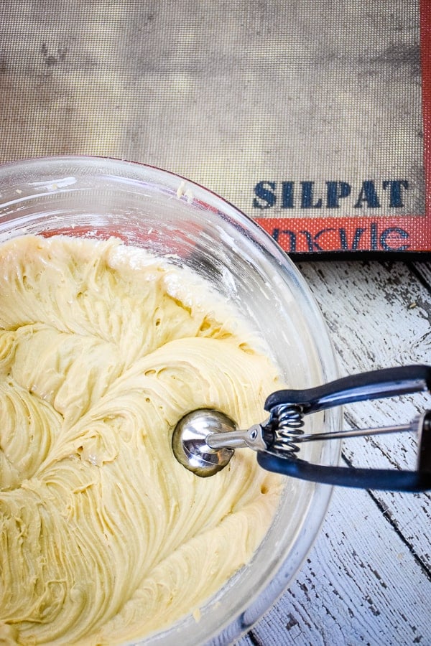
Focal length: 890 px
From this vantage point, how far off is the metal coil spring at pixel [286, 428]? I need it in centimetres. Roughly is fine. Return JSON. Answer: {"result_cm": 54}
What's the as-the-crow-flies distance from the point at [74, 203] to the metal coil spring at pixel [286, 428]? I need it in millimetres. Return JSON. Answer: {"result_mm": 267}
